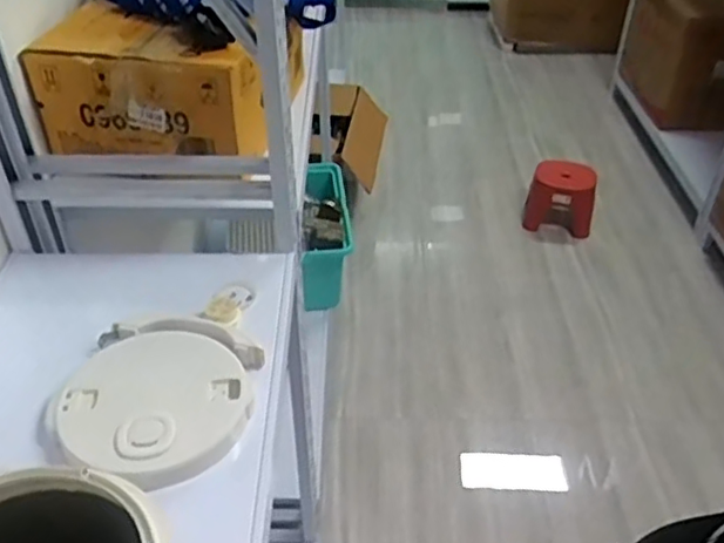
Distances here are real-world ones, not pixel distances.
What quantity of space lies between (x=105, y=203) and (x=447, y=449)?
130.8cm

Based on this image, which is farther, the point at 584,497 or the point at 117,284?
the point at 584,497

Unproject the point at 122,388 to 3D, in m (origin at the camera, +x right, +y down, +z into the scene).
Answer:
(-0.271, 0.133, 0.818)

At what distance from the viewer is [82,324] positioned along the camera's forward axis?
0.965 metres

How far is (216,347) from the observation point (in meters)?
0.869

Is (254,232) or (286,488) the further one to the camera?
(286,488)

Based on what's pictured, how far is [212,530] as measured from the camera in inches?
28.46

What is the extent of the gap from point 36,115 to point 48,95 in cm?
5.1

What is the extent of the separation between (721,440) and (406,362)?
2.935ft

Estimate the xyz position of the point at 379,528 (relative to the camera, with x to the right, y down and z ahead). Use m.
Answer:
(0.044, 0.651, 1.822)

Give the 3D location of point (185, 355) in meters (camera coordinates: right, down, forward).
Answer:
(-0.209, 0.100, 0.857)

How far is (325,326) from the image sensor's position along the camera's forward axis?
208.4 centimetres

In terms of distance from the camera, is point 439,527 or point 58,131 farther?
point 439,527

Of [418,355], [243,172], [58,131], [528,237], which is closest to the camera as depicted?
[243,172]

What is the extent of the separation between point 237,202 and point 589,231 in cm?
190.1

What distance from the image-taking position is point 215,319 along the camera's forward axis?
917 mm

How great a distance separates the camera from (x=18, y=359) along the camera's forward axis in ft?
3.002

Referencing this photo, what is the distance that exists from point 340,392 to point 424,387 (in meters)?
0.285

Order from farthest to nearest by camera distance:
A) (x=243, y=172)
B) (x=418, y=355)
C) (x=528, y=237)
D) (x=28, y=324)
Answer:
(x=528, y=237) > (x=418, y=355) > (x=243, y=172) > (x=28, y=324)

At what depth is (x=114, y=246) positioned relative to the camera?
1265mm

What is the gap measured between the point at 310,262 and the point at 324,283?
8.9 cm

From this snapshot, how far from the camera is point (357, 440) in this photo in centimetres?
198.7

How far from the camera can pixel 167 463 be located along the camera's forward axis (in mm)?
725
